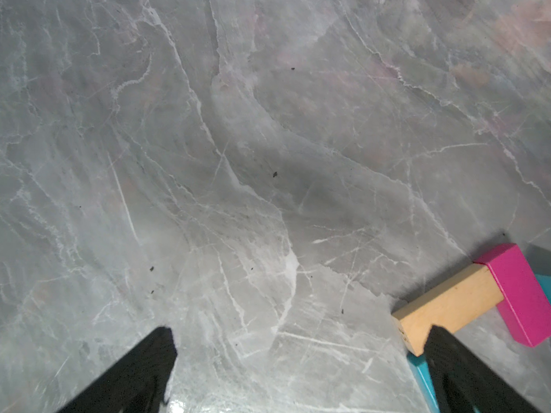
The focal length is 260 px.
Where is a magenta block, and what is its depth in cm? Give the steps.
Pixel: (526, 311)
Edge pixels: (497, 306), (539, 283)
Apparent size = sqrt((539 - 497)**2 + (306 - 283)**2) = 48 px
True size ~ 3.2 cm
Depth = focal length * true size / apparent size = 260 * 3.2 / 48 = 17.3 cm
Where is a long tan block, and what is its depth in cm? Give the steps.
Pixel: (459, 299)
Edge pixels: (402, 336), (494, 279)
Apparent size = sqrt((494 - 402)**2 + (336 - 279)**2) = 108 px
True size ~ 7.7 cm
Depth = focal length * true size / apparent size = 260 * 7.7 / 108 = 18.5 cm
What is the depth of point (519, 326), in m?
0.184
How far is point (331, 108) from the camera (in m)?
0.211
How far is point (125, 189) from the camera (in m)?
0.187
